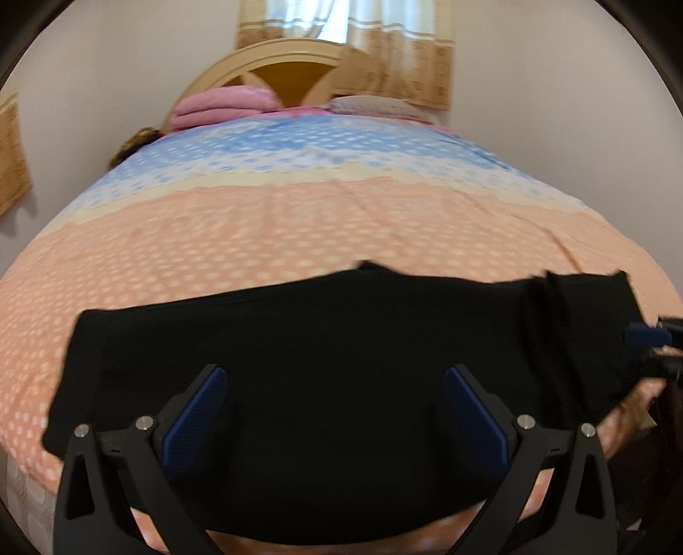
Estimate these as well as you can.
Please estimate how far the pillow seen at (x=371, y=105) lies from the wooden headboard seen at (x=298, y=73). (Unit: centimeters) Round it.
Approx. 56 centimeters.
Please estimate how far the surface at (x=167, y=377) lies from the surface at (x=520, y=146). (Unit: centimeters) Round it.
Approx. 229 centimeters.
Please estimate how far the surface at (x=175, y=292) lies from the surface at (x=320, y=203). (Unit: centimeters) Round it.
Approx. 21 centimeters.
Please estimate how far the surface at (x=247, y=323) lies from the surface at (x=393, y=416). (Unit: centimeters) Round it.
Approx. 10 centimeters.
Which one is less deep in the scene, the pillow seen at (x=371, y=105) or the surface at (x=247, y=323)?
The surface at (x=247, y=323).
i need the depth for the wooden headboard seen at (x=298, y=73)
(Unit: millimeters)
Approx. 1264 millimeters.
